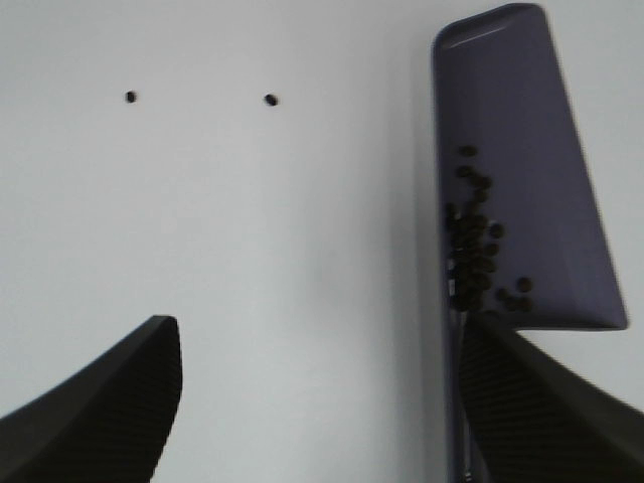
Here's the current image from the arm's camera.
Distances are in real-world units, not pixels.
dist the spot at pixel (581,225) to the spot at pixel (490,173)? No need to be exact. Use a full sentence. The spot at pixel (581,225) and the spot at pixel (490,173) are 3 inches apart.
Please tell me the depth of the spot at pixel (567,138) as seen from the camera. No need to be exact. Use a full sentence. The z-distance from the camera to the spot at pixel (567,138) is 13 inches.
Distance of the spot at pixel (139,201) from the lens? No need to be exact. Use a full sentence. The camera sees the spot at pixel (139,201) at a depth of 14 inches.
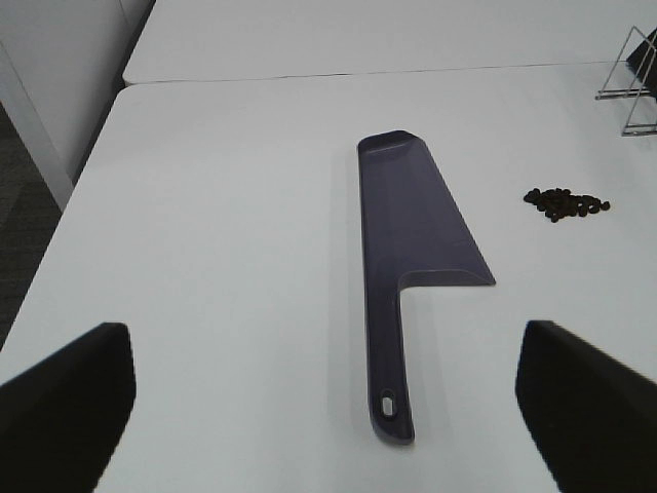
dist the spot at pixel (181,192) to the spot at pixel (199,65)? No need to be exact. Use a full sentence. The spot at pixel (181,192) and the spot at pixel (199,65) are 10 inches apart.
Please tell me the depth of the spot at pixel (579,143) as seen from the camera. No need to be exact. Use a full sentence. The z-distance from the camera to the spot at pixel (579,143) is 22 inches.
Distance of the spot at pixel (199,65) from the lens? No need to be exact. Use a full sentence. The camera sees the spot at pixel (199,65) at a depth of 28 inches.
